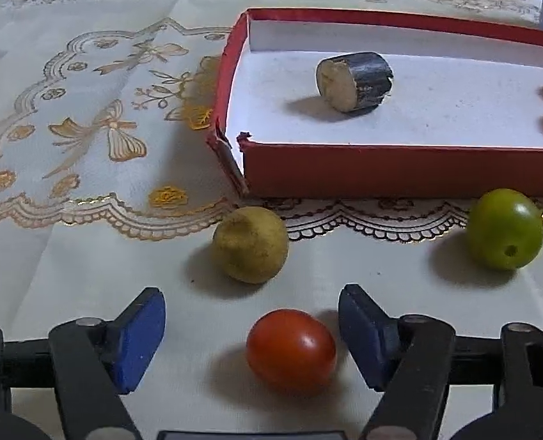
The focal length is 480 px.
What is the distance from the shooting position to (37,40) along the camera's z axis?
405 millimetres

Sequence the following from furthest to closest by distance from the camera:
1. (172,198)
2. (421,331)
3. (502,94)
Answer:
(502,94) → (172,198) → (421,331)

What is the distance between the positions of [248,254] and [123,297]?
0.051 m

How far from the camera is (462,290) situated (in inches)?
7.19

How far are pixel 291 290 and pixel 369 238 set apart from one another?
0.046 meters

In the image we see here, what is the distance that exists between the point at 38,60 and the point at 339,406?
1.205 ft

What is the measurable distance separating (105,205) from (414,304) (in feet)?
0.470

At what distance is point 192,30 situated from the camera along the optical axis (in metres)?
0.403

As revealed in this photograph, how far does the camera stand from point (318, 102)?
296mm

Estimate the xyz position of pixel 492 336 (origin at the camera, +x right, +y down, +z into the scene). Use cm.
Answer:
(8.3, 4.5, 16.4)

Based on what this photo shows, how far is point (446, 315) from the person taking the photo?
0.567 ft

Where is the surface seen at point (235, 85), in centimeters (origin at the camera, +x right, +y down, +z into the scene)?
(-2.2, -8.4, 29.4)

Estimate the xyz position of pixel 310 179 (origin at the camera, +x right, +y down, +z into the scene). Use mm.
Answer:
(17, -17, 209)

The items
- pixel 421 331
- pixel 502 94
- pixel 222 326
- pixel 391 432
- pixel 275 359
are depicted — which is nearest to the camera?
pixel 391 432

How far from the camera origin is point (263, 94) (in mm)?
303

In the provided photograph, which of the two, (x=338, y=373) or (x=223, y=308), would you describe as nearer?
(x=338, y=373)

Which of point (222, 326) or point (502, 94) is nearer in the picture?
point (222, 326)

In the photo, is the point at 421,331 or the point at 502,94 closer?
the point at 421,331

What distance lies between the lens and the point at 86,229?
201mm

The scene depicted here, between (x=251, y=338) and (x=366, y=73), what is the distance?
182mm

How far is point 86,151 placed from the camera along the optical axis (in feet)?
0.797

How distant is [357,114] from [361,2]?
0.286 metres

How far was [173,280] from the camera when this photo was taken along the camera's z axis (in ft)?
0.604
